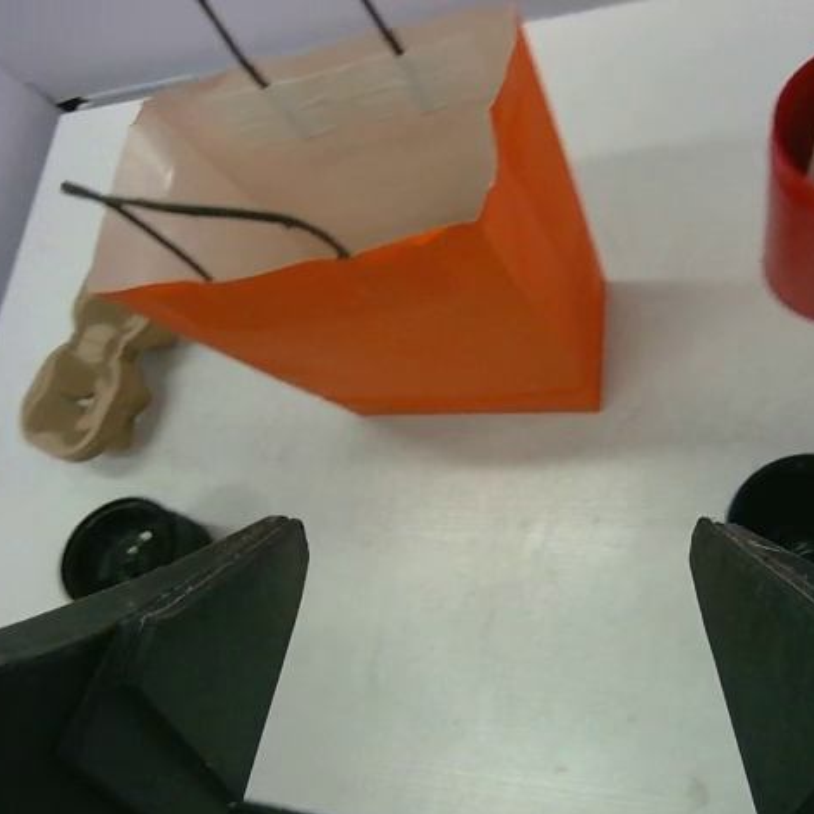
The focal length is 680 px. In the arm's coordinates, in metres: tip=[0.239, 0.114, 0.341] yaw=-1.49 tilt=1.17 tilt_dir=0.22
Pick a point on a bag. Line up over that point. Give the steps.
Bag: at (417, 165)
Where the gripper would land: (644, 571)
Offset right in the picture: about -0.104 m
Offset up in the picture: about 0.228 m
Picture right, in the arm's axes = (cos(yaw), sin(yaw)) = (cos(-1.49), sin(-1.49)) = (0.081, -0.997)
Picture up, in the arm's axes = (-sin(yaw), cos(yaw)) = (0.997, 0.081)
Move = offset right * picture right + offset up * picture up = -0.104 * (0.081, -0.997) + 0.228 * (0.997, 0.081) = (0.219, 0.122) m
Goal = tip + move = (0.239, 0.114) + (0.219, 0.122) = (0.458, 0.236) m
Length of the move = sqrt(0.219^2 + 0.122^2) = 0.251 m
Lined up before the move (within 0.02 m)? 0.251 >= 0.02, so no
